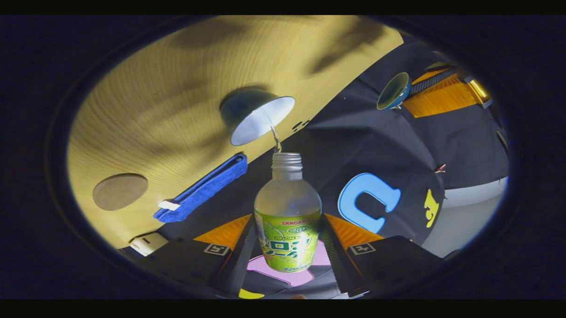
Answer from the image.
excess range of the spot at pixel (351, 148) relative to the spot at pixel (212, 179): 308 mm
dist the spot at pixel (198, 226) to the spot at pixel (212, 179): 243 mm
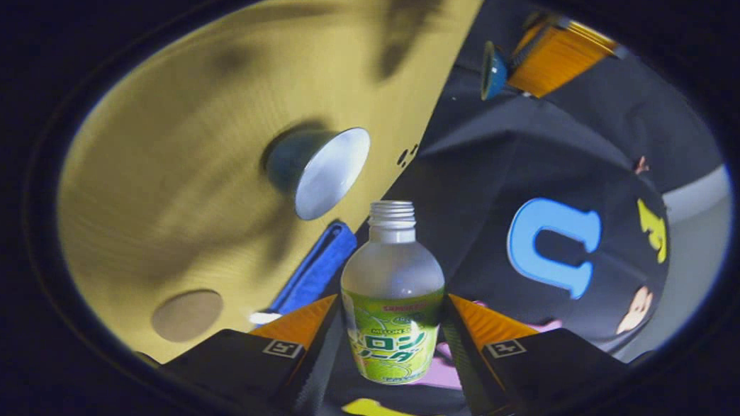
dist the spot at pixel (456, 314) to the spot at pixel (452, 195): 472 mm
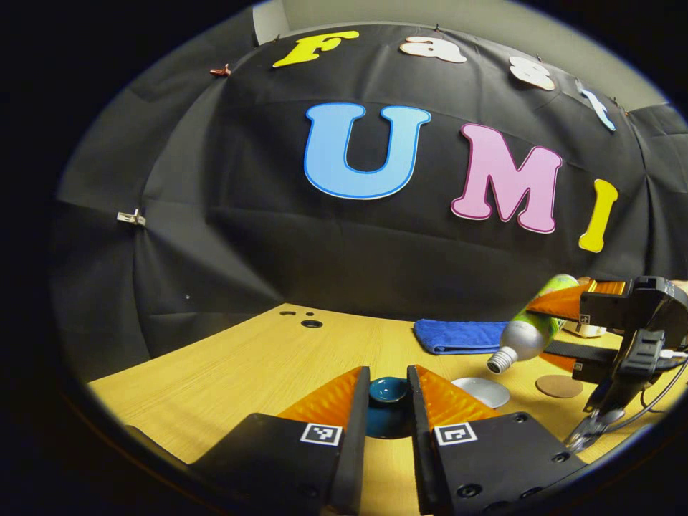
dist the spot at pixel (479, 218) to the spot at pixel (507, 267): 198 mm
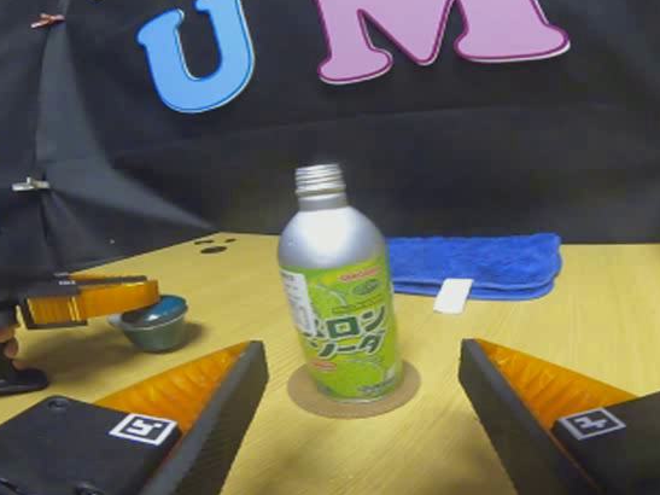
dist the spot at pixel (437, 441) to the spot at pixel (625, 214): 444 mm
